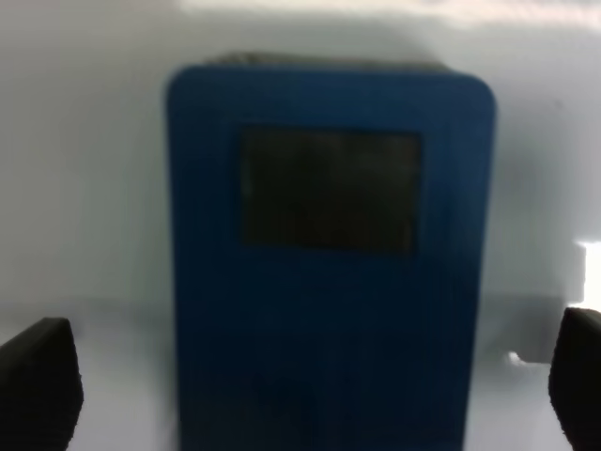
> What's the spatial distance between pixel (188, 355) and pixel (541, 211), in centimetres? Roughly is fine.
8cm
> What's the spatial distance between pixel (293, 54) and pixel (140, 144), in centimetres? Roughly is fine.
4cm
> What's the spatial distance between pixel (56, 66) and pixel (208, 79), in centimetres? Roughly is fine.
5cm
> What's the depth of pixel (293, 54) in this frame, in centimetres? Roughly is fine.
12cm
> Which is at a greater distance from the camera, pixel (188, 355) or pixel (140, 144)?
pixel (140, 144)
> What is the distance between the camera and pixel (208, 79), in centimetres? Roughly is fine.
9cm
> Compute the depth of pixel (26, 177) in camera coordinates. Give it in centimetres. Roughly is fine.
13cm
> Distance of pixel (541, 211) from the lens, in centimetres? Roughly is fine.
12cm
